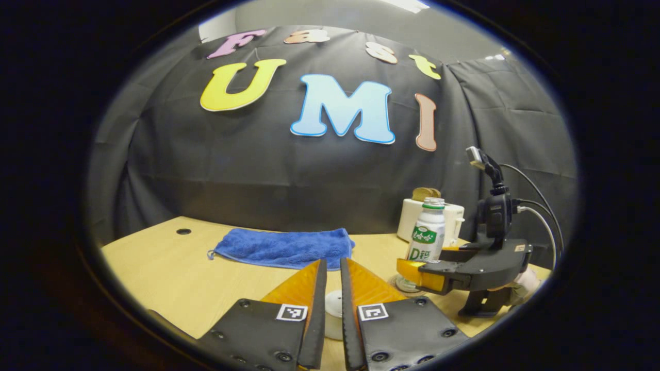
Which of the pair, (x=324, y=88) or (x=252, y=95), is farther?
(x=324, y=88)

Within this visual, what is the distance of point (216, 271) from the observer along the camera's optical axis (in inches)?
9.39

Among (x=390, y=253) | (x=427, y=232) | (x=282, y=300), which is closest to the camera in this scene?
(x=282, y=300)

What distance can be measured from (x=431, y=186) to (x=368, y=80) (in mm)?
610

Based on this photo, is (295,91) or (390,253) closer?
(390,253)

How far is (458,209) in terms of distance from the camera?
0.395 m

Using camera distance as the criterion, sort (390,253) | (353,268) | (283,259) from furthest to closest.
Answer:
(390,253)
(283,259)
(353,268)

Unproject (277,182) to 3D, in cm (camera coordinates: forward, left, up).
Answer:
(53.1, 18.7, 2.8)

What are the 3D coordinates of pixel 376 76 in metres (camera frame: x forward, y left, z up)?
(0.577, -0.197, 0.595)

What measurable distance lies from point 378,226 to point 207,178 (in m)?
0.678

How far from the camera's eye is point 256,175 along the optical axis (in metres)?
0.512

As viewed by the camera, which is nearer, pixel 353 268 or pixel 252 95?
pixel 353 268

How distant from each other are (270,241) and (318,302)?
1.186 ft

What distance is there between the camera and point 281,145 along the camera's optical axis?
1.719 ft

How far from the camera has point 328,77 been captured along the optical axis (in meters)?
0.538

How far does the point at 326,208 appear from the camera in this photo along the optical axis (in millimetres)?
572

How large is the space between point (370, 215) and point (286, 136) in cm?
44.0

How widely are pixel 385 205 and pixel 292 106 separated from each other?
54.8 cm

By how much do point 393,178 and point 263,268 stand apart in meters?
0.547

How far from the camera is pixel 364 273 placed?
110 millimetres

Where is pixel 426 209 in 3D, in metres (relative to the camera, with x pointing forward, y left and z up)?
(0.240, -0.152, -0.037)

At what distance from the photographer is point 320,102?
0.538m

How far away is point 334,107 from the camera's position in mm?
546
